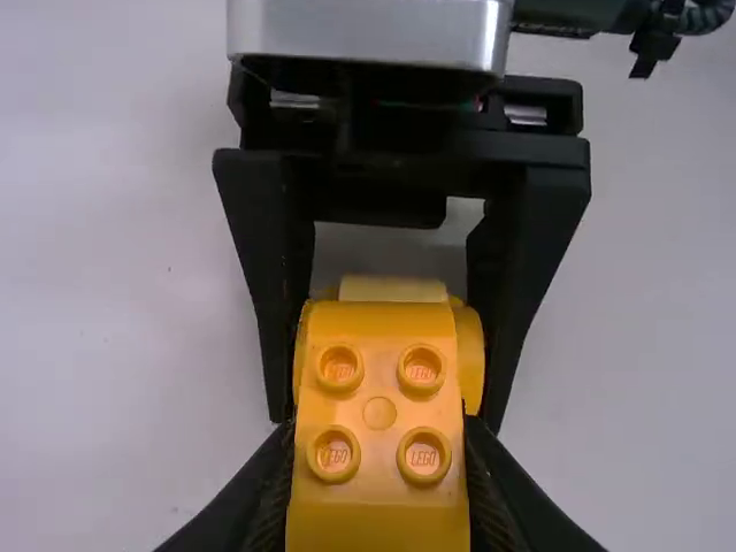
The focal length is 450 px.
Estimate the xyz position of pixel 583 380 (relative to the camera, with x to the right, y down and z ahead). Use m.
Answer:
(0.075, 0.036, 0.162)

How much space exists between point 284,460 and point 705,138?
293 millimetres

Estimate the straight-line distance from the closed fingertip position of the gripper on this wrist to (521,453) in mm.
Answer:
72

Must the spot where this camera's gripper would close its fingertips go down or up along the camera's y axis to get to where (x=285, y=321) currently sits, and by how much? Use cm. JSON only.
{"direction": "up", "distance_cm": 2.3}

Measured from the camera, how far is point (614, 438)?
0.491 ft

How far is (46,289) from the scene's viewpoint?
17.4cm

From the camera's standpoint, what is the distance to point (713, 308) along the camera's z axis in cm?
18.3

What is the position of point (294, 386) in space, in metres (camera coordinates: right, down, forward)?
(-0.018, 0.024, 0.100)

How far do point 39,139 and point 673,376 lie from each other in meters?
0.309

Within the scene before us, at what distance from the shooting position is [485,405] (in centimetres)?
13.4

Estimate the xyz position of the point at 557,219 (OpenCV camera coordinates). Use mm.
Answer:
(47, -16, 119)

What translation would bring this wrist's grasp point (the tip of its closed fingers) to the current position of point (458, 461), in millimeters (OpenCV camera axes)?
(14, -2, -14)

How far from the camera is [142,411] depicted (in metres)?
0.148

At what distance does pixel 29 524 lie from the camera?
0.418 ft

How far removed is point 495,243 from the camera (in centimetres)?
13.9

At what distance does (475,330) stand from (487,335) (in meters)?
0.026

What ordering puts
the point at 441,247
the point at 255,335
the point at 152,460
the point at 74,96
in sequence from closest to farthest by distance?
the point at 152,460
the point at 255,335
the point at 441,247
the point at 74,96

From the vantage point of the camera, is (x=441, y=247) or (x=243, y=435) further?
(x=441, y=247)

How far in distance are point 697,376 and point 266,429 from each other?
0.157m

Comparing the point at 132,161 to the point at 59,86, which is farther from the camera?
the point at 59,86

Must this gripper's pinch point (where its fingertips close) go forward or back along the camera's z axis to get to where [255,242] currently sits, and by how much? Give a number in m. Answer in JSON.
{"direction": "forward", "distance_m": 0.027}

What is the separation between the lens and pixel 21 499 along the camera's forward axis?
0.430 ft

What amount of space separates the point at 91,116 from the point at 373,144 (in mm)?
202

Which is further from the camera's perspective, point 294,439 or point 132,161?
point 132,161

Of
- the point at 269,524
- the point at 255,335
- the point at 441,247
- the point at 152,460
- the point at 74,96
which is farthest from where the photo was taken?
the point at 74,96

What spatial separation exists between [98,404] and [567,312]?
0.572 feet

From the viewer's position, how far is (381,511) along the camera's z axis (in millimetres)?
78
